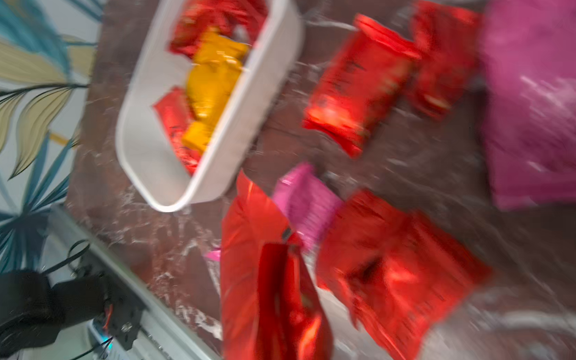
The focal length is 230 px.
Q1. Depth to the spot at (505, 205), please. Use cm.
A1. 16.1 cm

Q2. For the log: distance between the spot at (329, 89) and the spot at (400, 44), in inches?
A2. 2.4 in

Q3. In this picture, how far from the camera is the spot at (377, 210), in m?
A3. 0.184 m

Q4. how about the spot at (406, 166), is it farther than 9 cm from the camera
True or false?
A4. true

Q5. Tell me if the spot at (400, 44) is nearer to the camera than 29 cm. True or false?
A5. true

